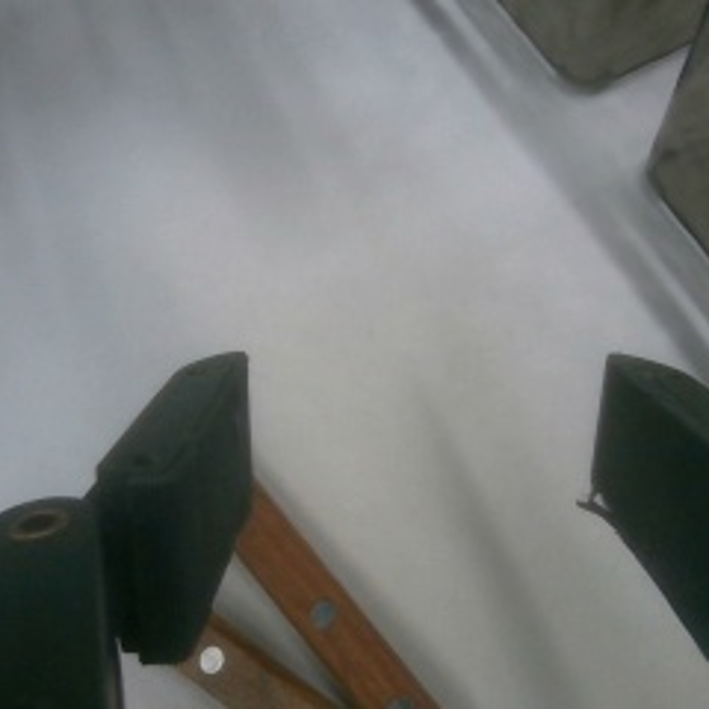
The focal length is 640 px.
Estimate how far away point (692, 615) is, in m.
0.076
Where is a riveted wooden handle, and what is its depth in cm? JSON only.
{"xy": [338, 630], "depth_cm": 14.8}
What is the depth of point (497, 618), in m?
0.156
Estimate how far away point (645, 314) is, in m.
0.180
